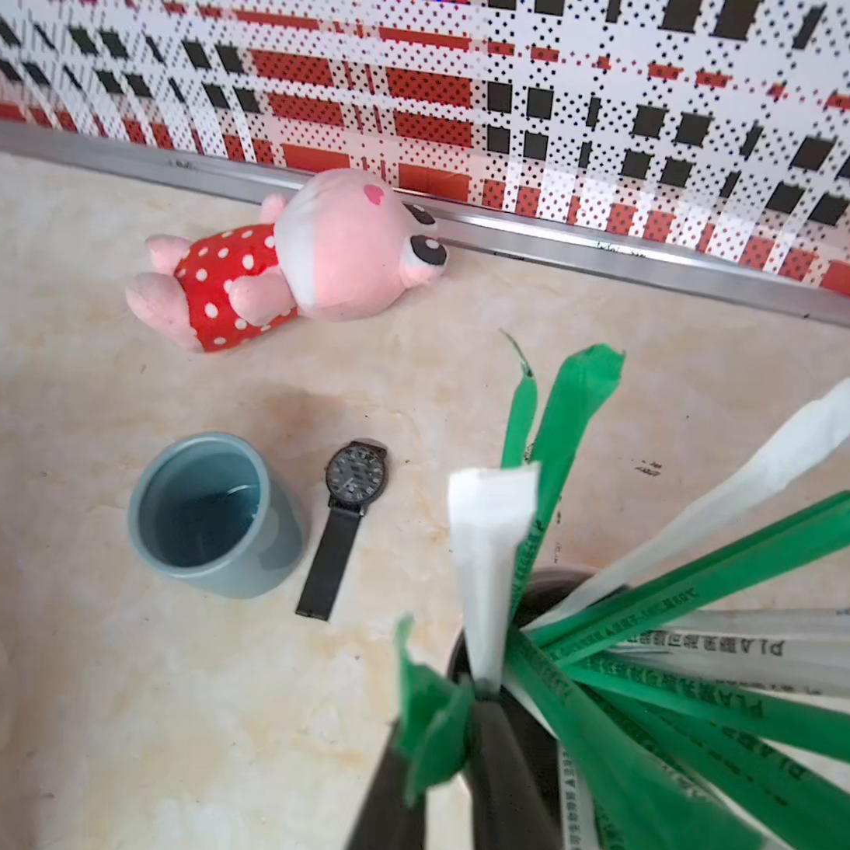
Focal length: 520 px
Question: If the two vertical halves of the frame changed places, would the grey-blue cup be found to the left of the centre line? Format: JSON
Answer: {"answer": "no"}

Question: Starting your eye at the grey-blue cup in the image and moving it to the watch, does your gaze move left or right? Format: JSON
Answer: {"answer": "right"}

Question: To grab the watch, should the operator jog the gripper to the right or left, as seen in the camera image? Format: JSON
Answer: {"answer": "left"}

